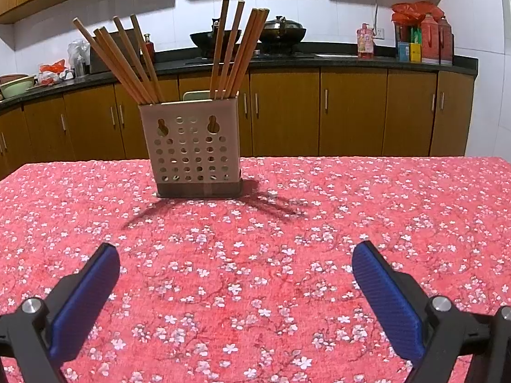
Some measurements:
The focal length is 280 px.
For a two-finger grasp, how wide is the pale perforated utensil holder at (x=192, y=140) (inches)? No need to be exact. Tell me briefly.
About 5 inches, judging by the image.

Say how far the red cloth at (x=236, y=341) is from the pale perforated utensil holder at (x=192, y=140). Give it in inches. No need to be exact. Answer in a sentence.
I'd say 10 inches.

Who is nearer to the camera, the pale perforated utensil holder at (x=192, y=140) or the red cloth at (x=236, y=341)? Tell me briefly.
Closer: the red cloth

